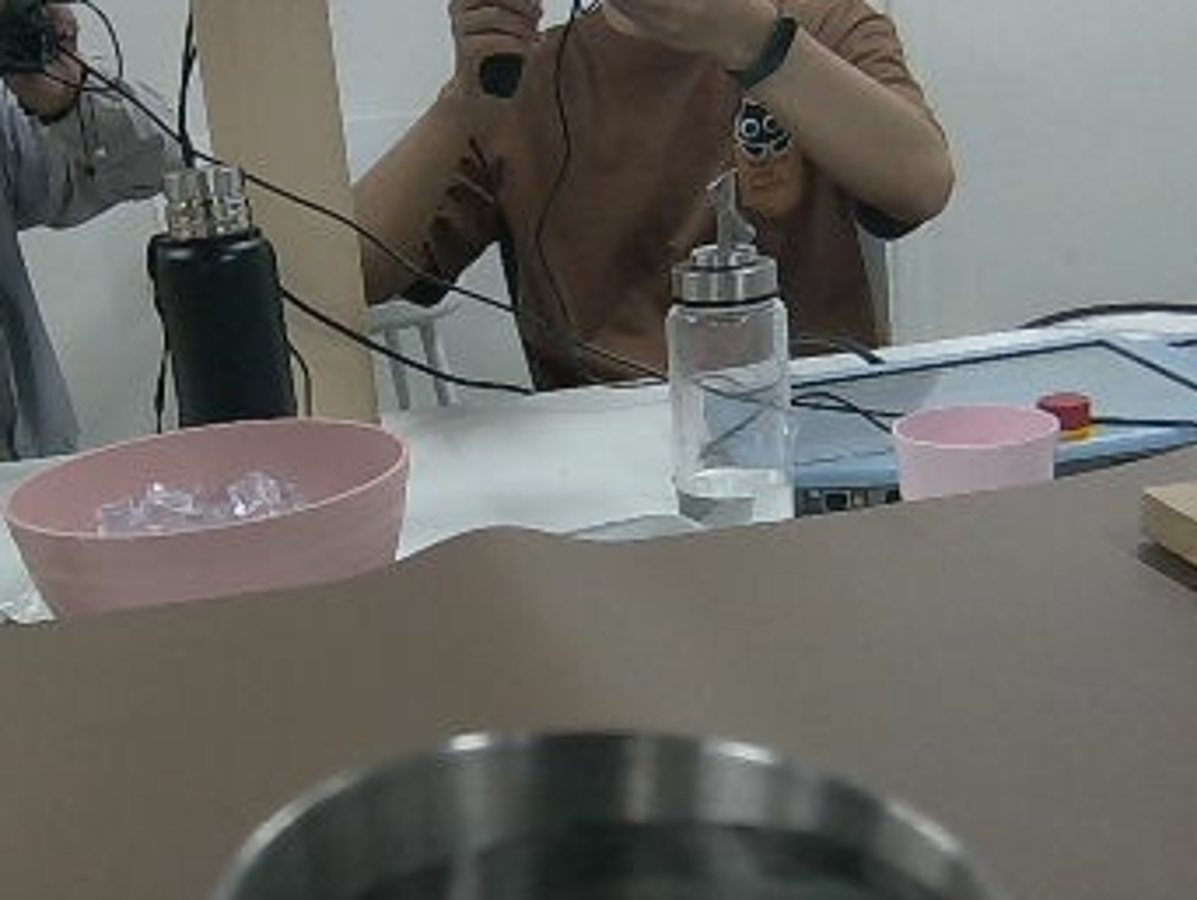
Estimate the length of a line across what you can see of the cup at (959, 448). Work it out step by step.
Physical size ~ 7.1 cm
Opposite edges: (896, 457), (1055, 435)
Apparent size = sqrt((1055 - 896)**2 + (457 - 435)**2) = 161 px
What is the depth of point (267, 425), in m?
0.872
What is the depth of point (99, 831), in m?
0.424
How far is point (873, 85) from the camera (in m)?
1.344
